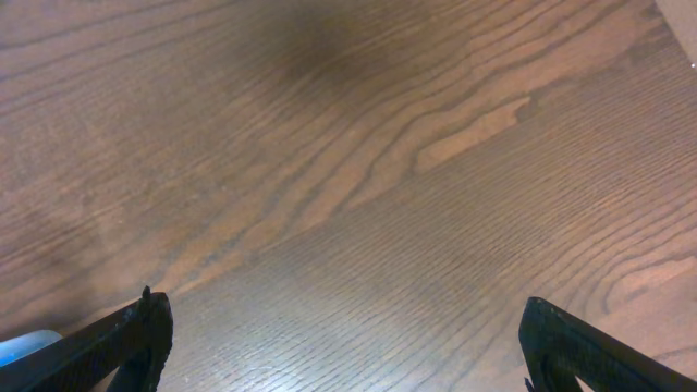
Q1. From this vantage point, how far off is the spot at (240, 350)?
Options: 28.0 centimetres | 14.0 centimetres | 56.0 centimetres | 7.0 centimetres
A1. 28.0 centimetres

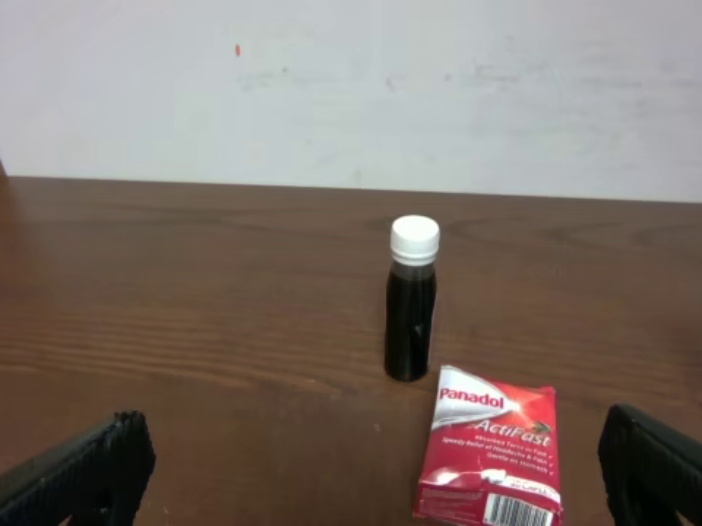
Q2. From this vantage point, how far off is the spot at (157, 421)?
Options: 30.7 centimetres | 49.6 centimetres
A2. 30.7 centimetres

